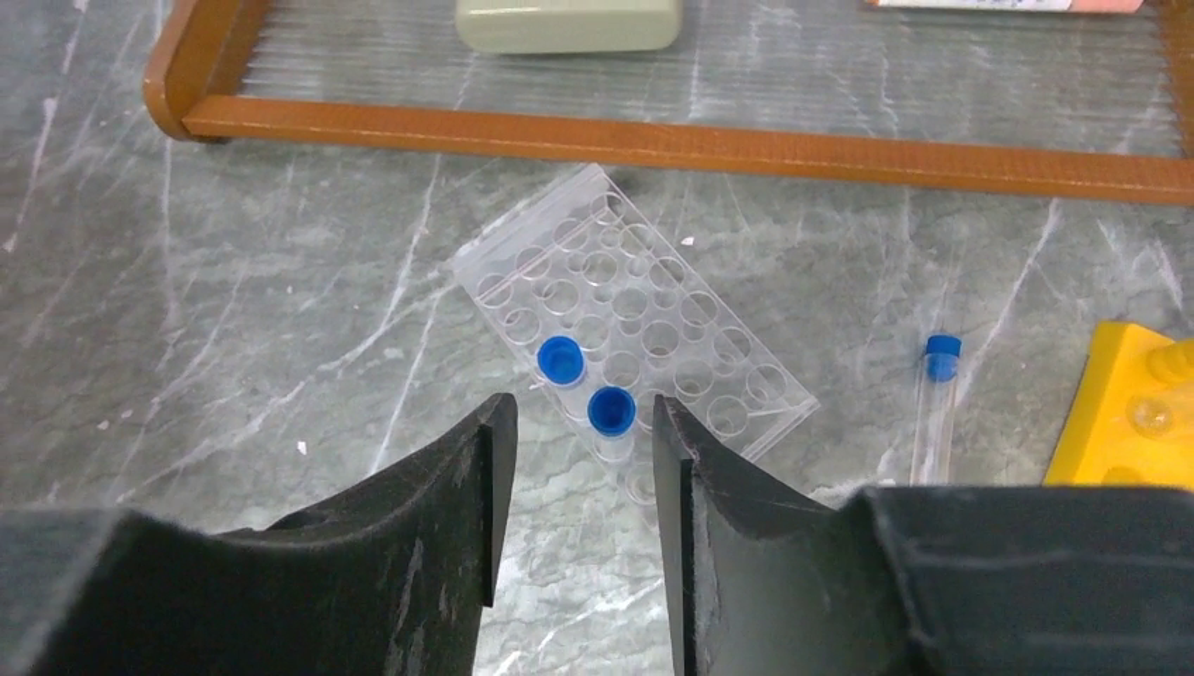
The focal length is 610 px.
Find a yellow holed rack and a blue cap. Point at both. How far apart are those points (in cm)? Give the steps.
Yellow holed rack: at (1125, 444), depth: about 22.8 cm
Blue cap: at (611, 404), depth: about 17.0 cm
Gap across the image: about 19.6 cm
Depth gap = 22.8 - 17.0 = 5.8 cm
Straight-line distance = sqrt(gap across the image^2 + depth gap^2) = sqrt(19.6^2 + 5.8^2) = 20.4 cm
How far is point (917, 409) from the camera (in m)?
0.251
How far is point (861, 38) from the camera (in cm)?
31.1
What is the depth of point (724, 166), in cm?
27.2
